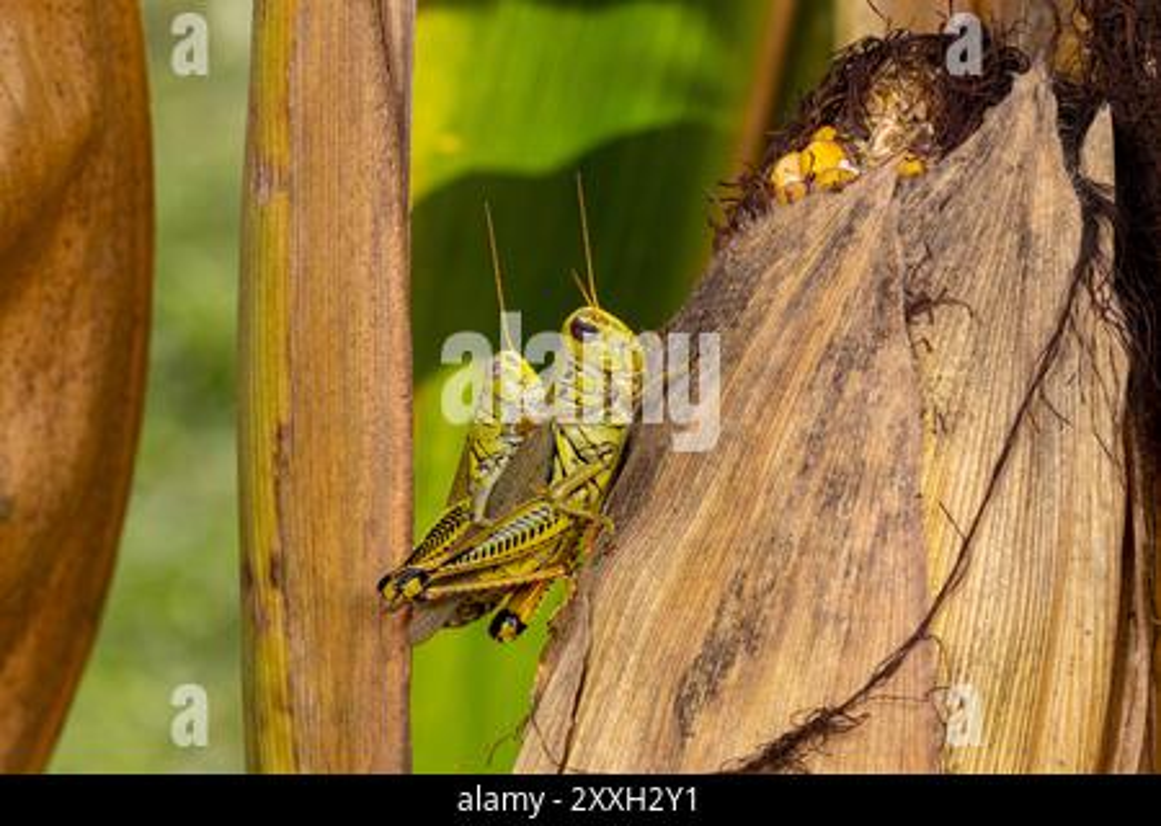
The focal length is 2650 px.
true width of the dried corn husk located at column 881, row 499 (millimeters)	59
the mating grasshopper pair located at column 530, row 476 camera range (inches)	12.0
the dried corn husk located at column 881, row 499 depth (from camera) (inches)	10.5
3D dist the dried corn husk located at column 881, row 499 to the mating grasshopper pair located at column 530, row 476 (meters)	0.053
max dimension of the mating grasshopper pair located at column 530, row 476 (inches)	2.1
